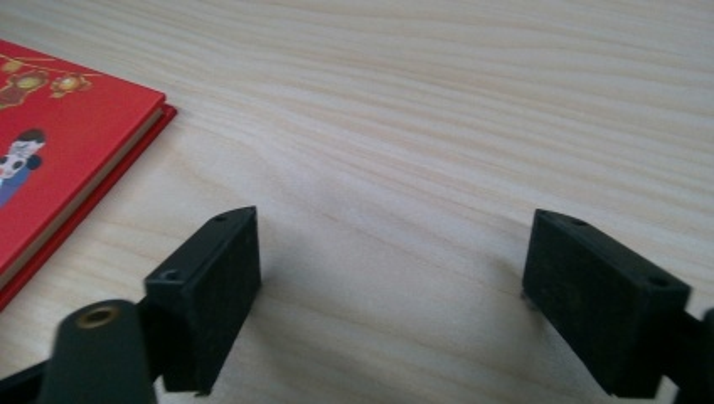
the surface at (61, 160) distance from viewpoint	0.11 meters.
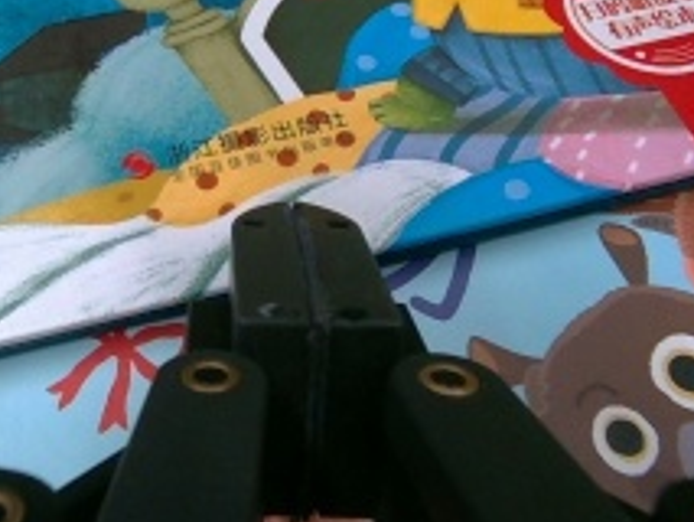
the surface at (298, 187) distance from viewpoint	0.11 meters.
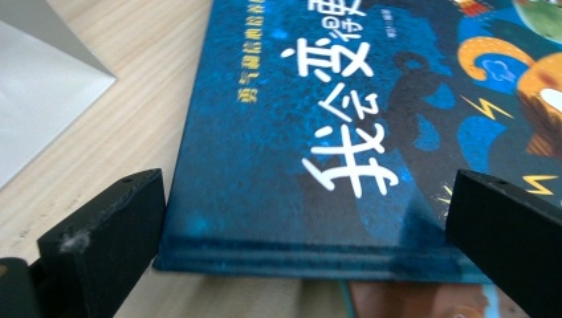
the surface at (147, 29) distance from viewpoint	0.18 meters.
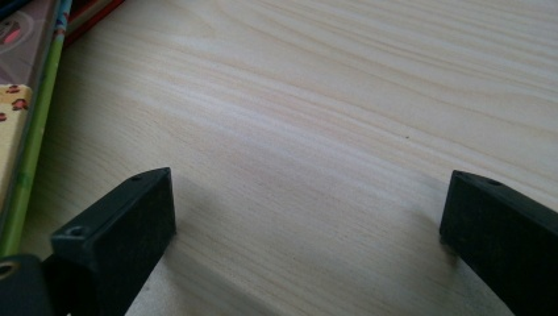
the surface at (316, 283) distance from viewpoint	0.09 meters.
